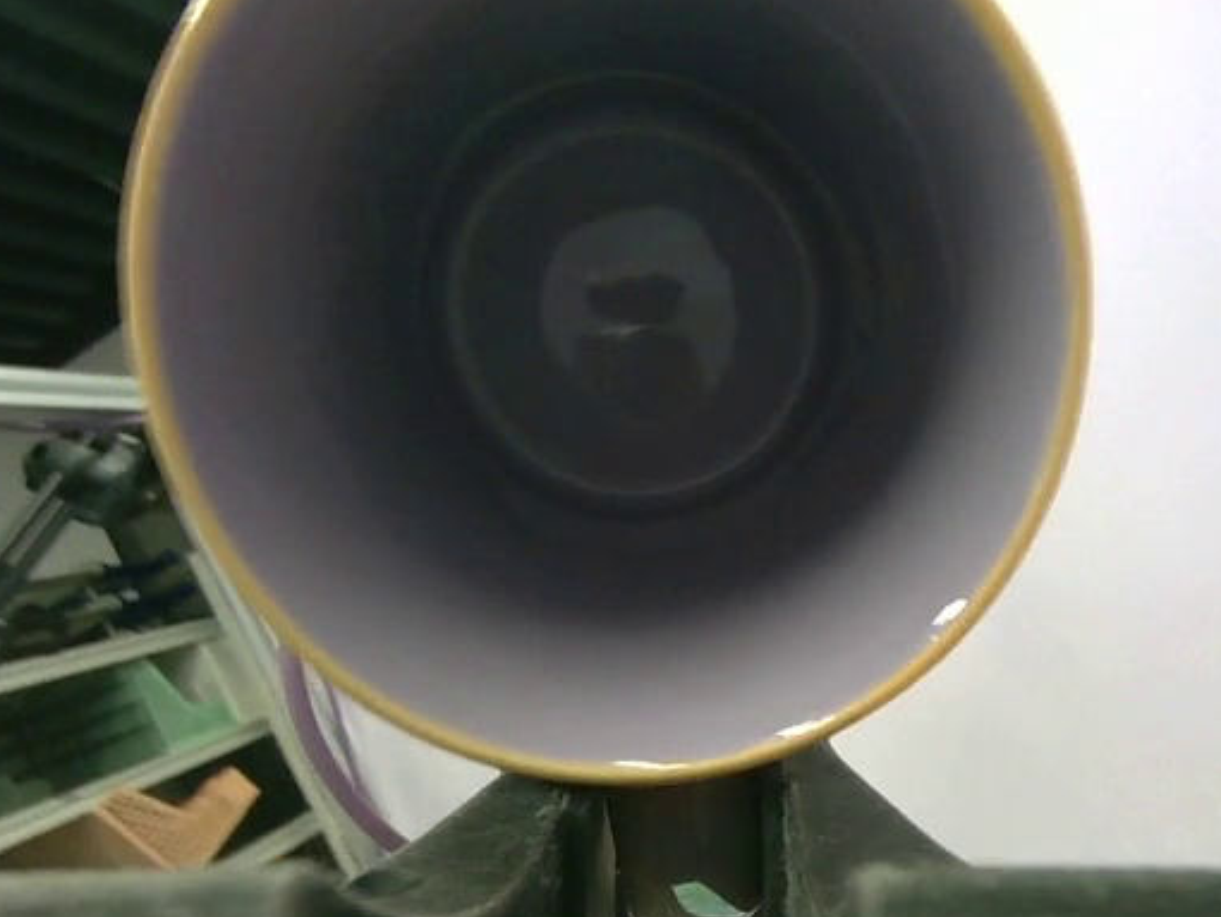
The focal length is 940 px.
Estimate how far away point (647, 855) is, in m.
0.120
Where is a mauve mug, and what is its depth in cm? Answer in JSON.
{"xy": [786, 214], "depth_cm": 14.3}
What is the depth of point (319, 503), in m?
0.100
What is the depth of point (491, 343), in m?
0.147
